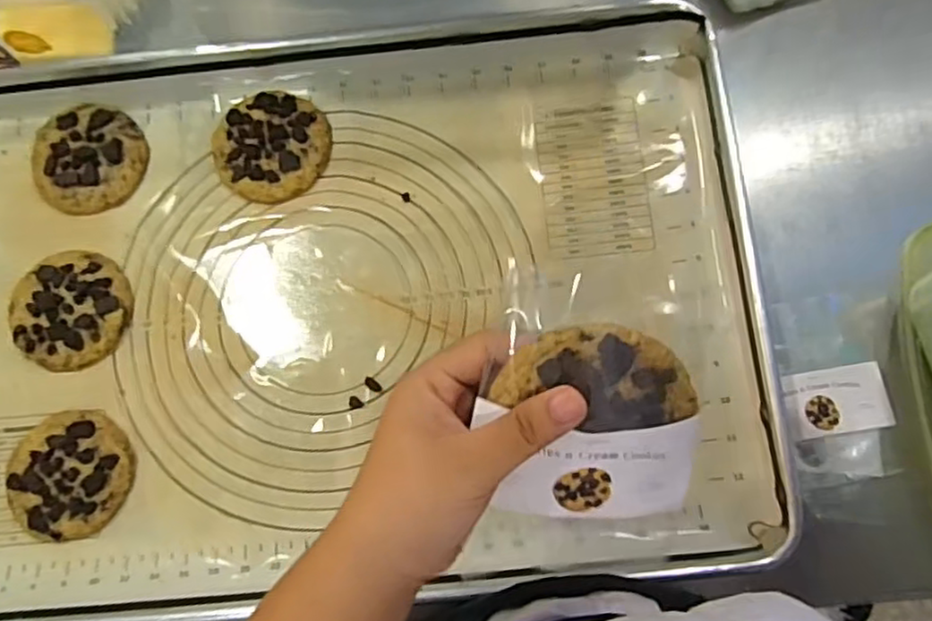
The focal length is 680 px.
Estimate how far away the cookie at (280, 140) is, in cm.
51.4
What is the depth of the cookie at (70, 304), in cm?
49.1
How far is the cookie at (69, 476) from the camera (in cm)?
46.2
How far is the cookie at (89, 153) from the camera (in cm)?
51.5
